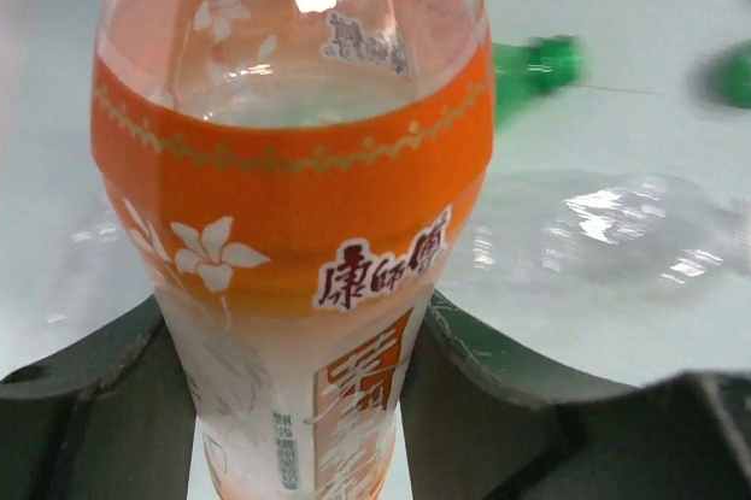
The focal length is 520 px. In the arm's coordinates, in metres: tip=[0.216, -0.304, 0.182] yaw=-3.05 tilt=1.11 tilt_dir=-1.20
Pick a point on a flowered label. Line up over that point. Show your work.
Flowered label: pixel (363, 276)
Where the gripper would land: (454, 282)
Offset right in the picture ~ 0.048 m (measured parallel to the ground, though from here the point appears left of the landing spot)
Offset up in the picture ~ -0.003 m
Picture right, in the arm's axes = (cos(yaw), sin(yaw)) = (cos(-3.05), sin(-3.05)) = (-0.996, -0.091)
Picture up, in the arm's axes = (-sin(yaw), cos(yaw)) = (0.091, -0.996)
Move = offset right * picture right + offset up * picture up = 0.048 * (-0.996, -0.091) + (-0.003) * (0.091, -0.996) = (-0.048, -0.001) m
New position = tip + move = (0.216, -0.304) + (-0.048, -0.001) = (0.168, -0.305) m
Distance to move = sqrt((-0.048)**2 + (-0.001)**2) = 0.048 m
Lined up before the move (within 0.02 m)? 0.048 >= 0.02, so no
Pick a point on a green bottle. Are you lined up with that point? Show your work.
Green bottle: pixel (537, 66)
Where the gripper would land: (454, 282)
Offset right in the picture ~ 0.055 m
Offset up in the picture ~ 0.108 m
Picture right, in the arm's axes = (cos(yaw), sin(yaw)) = (cos(-3.05), sin(-3.05)) = (-0.996, -0.091)
Picture up, in the arm's axes = (-sin(yaw), cos(yaw)) = (0.091, -0.996)
Move = offset right * picture right + offset up * picture up = 0.055 * (-0.996, -0.091) + 0.108 * (0.091, -0.996) = (-0.045, -0.113) m
New position = tip + move = (0.216, -0.304) + (-0.045, -0.113) = (0.171, -0.417) m
Distance to move = sqrt((-0.045)**2 + (-0.113)**2) = 0.122 m
Lined up (within 0.02 m)? 0.122 >= 0.02, so no
